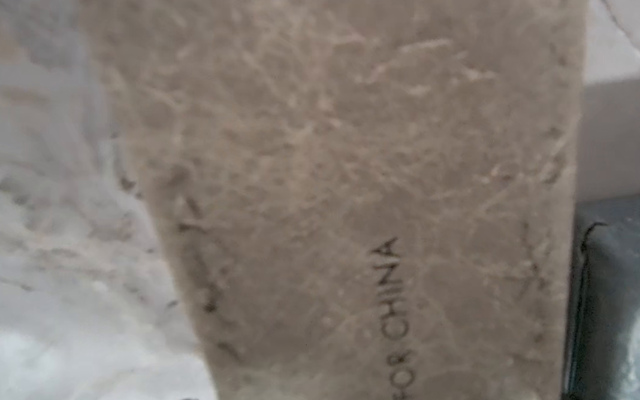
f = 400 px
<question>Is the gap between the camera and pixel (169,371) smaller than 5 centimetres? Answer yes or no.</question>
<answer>No.</answer>
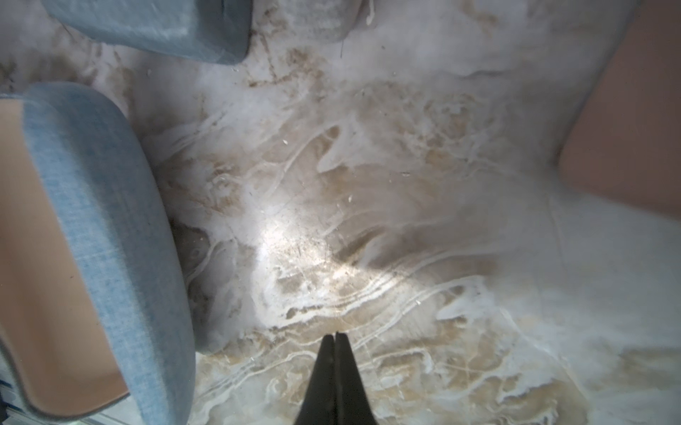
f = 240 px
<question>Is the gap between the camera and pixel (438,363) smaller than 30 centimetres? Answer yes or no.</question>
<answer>Yes.</answer>
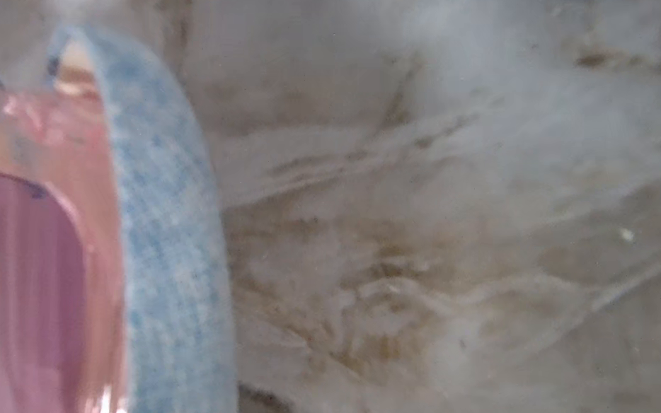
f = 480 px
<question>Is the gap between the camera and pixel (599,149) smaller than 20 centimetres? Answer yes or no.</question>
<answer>Yes.</answer>
